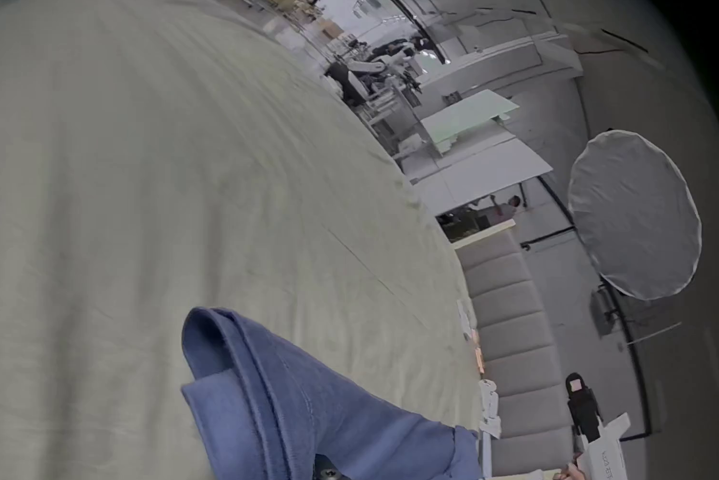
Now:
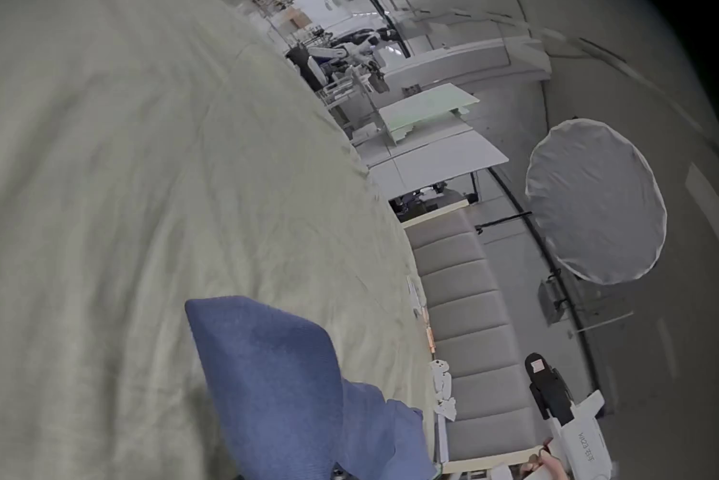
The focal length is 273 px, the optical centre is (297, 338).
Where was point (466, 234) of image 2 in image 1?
[513, 255]
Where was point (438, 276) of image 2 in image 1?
[488, 296]
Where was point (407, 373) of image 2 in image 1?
[455, 395]
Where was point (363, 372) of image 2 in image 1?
[419, 399]
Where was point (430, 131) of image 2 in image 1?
[474, 140]
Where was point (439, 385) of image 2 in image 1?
[486, 404]
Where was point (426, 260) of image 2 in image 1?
[477, 281]
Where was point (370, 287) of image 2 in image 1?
[424, 320]
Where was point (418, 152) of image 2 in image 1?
[464, 164]
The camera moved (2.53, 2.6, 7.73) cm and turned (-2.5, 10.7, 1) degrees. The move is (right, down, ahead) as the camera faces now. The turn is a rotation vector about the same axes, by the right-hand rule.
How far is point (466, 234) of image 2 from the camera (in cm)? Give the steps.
Match in image 1: (513, 255)
Lens distortion: too large to triangulate
Estimated depth ≈ 106.4 cm
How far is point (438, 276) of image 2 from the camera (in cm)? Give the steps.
Match in image 1: (488, 296)
Lens distortion: too large to triangulate
Estimated depth ≈ 110.3 cm
